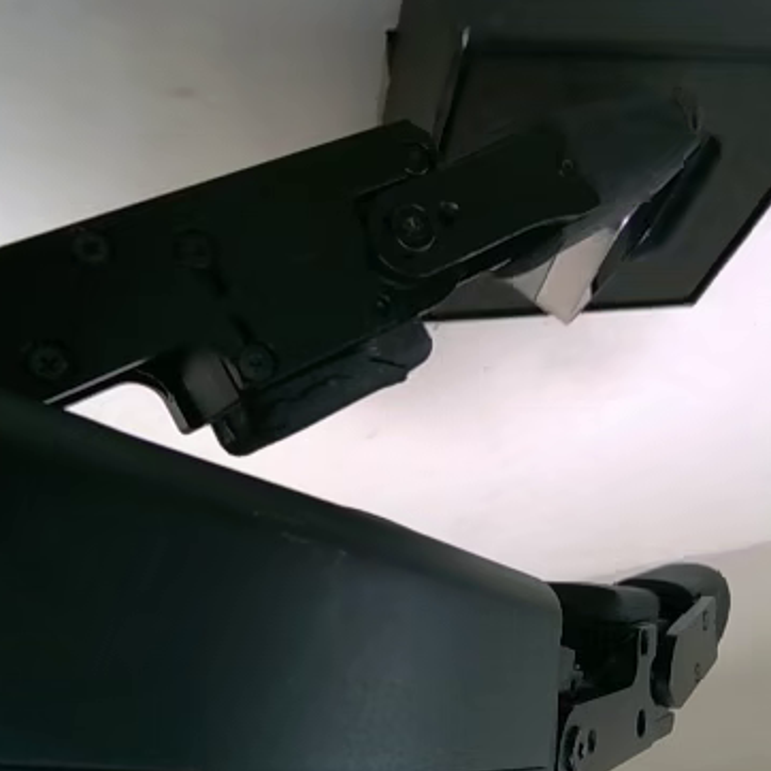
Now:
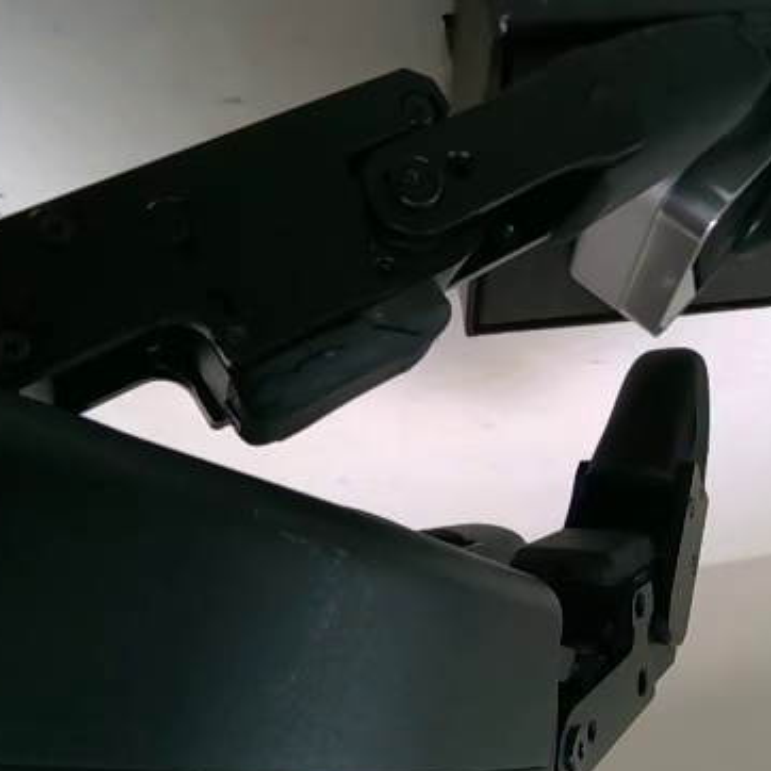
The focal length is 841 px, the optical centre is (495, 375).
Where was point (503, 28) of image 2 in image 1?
[464, 42]
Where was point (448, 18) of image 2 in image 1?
[391, 34]
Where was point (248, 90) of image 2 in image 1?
[197, 84]
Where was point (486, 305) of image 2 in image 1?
hidden
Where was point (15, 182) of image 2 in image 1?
out of view
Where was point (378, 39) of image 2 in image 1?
[324, 46]
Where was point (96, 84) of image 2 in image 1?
[50, 66]
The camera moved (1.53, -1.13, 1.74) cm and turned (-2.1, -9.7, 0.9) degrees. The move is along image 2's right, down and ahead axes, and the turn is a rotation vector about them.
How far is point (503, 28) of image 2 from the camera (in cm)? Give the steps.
Match in image 1: (464, 42)
Lens distortion: small
With the camera's turn undone = (464, 42) rotated by (2.1, 9.7, -0.9) degrees = (602, 2)
Parallax in x = 602 - 503 = 99 px
Pixels from centre = 602 - 495 = 107 px
Depth = (focal length * move right - pixels from centre * move ahead) / parallax = (841 * 1.53 - 107 * 1.74) / 99 = (1286.73 - 186.18) / 99 = 1100.55 / 99 = 11.1 cm
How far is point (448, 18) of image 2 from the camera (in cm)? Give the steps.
Match in image 1: (391, 34)
Lens distortion: small
With the camera's turn undone = (391, 34) rotated by (2.1, 9.7, -0.9) degrees = (528, 1)
Parallax in x = 528 - 448 = 80 px
Pixels from centre = 528 - 495 = 33 px
Depth = (focal length * move right - pixels from centre * move ahead) / parallax = (841 * 1.53 - 33 * 1.74) / 80 = (1286.73 - 57.42) / 80 = 1229.31 / 80 = 15.4 cm
